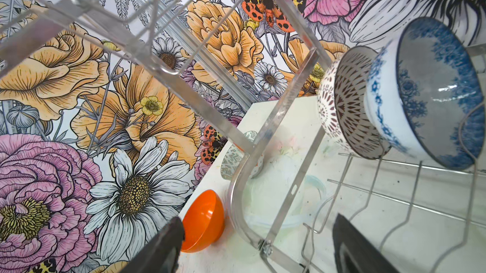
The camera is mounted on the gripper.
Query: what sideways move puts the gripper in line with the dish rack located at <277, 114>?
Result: 2.6 cm right, approximately.
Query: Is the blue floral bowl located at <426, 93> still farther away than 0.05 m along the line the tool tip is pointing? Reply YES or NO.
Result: YES
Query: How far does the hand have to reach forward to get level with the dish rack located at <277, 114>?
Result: The dish rack located at <277, 114> is 13.4 cm ahead.
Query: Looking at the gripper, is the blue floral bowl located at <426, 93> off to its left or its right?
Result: I'd say right.
